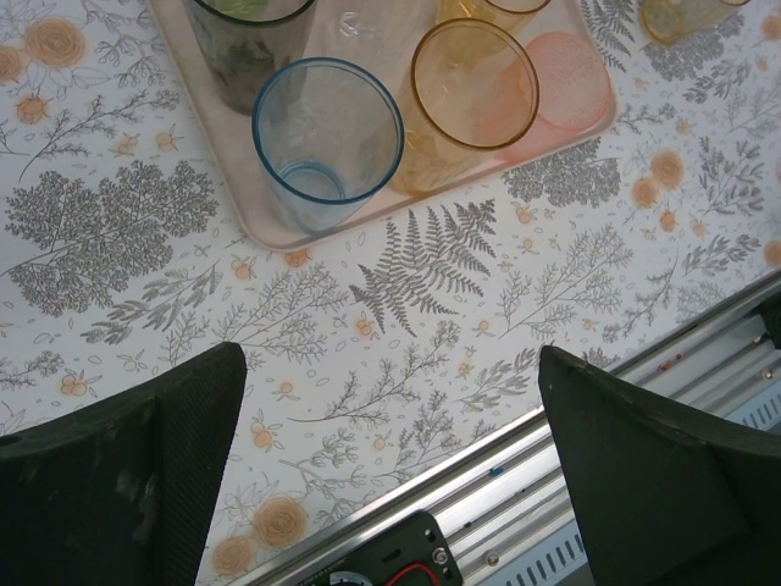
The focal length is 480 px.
Q1. Is the tray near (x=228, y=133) at a distance of less than 13 centimetres from the tips of the gripper fingers? True or false?
A1. False.

